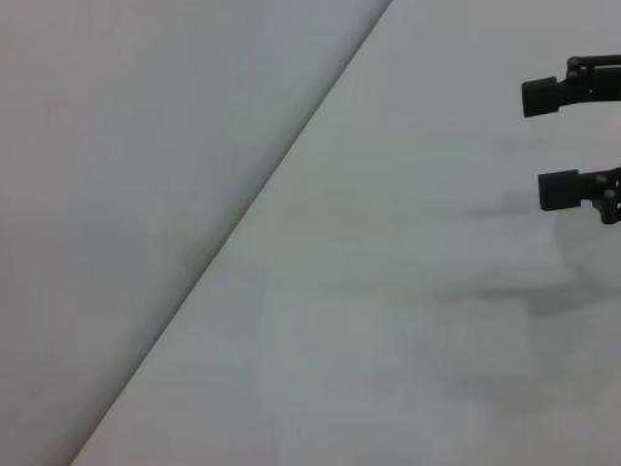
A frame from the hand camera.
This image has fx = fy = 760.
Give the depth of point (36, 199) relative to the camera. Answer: It's roughly 387 millimetres from the lens.
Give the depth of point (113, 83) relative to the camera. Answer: It's roughly 420 millimetres from the lens.
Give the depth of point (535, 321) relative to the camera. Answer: It's roughly 421 millimetres from the lens.
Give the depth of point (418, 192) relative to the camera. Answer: It's roughly 514 millimetres from the lens.
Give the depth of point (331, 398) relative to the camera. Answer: It's roughly 413 millimetres from the lens.
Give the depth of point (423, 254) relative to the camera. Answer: It's roughly 473 millimetres from the lens.
